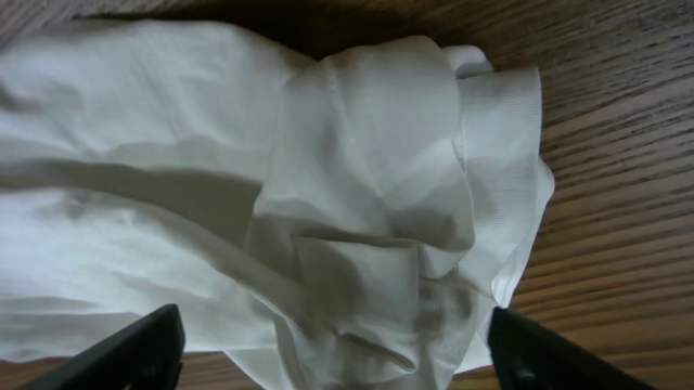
> How far to the side of the end effector does the white fabric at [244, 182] lie? Answer in a sentence.
The off-center distance of the white fabric from the gripper centerline is 0.037m left.
> Going 0.1m along the direction the fingers point: short of the white fabric still? True or false?
False
